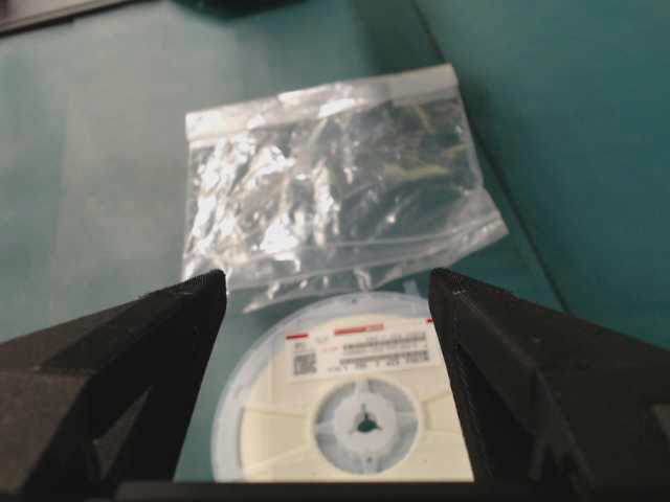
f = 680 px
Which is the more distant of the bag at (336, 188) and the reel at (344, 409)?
In terms of distance to the camera, between the bag at (336, 188) and the reel at (344, 409) the larger belongs to the bag.
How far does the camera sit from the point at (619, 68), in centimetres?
The point at (619, 68) has a depth from the camera of 54.3 cm.
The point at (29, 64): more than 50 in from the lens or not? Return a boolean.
false
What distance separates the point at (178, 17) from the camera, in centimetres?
The distance from the camera to the point at (178, 17) is 68.6 cm.
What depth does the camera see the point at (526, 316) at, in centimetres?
The point at (526, 316) sits 11.1 cm from the camera.
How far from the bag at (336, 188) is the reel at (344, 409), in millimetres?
The vector from the reel at (344, 409) to the bag at (336, 188) has a length of 173 mm.
